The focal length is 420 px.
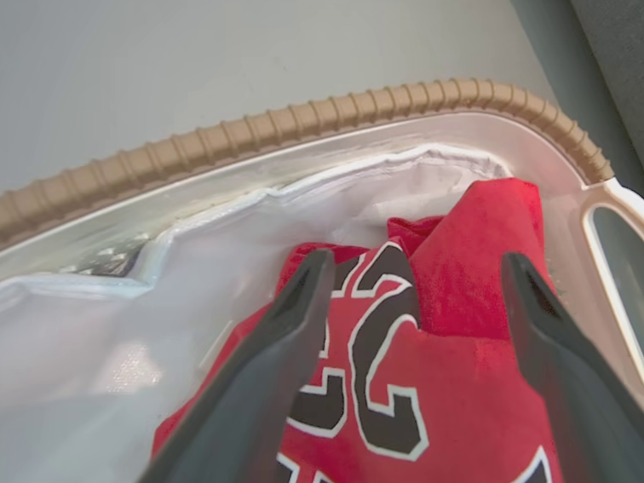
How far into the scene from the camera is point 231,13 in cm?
28.1

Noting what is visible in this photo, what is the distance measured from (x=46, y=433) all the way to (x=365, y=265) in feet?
0.439

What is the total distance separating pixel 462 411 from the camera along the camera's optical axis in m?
0.114

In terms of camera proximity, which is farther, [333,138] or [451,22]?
[451,22]

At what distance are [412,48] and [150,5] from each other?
0.573ft

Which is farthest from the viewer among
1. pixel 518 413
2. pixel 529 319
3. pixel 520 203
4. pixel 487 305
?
pixel 520 203

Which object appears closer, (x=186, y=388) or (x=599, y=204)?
(x=599, y=204)

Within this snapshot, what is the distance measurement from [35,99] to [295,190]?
7.07 inches

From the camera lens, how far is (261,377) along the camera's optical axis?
74 mm

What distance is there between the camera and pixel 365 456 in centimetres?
14.0

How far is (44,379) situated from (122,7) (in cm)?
21.7

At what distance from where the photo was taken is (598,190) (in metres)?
0.153

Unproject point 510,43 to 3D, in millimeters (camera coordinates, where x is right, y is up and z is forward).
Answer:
(159, 169, 329)

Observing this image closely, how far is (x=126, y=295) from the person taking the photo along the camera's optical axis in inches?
6.30

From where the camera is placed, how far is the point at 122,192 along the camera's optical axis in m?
0.121

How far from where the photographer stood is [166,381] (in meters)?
0.196

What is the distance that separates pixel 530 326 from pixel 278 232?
0.128m

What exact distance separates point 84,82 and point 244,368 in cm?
24.8

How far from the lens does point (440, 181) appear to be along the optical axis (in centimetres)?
18.9

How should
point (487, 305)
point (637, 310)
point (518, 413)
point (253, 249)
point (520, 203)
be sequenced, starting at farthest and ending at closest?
point (637, 310)
point (253, 249)
point (520, 203)
point (487, 305)
point (518, 413)

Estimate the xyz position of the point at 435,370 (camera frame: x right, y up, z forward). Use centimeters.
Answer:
(3.4, -3.9, 12.1)

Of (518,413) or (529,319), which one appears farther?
(518,413)

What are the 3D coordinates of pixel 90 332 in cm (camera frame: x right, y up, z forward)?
(-8.1, -3.2, 16.4)
